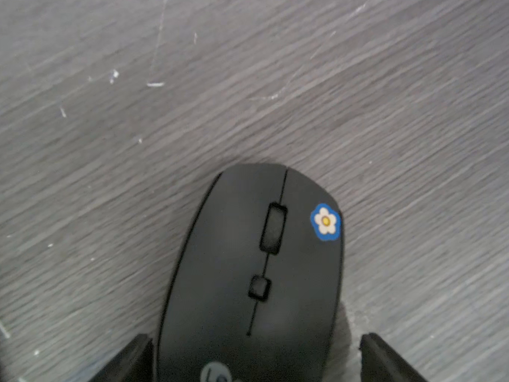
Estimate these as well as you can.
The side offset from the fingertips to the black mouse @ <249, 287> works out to 4 mm to the left.
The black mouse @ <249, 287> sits 79 mm from the camera.
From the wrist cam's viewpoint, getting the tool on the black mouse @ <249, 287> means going up.
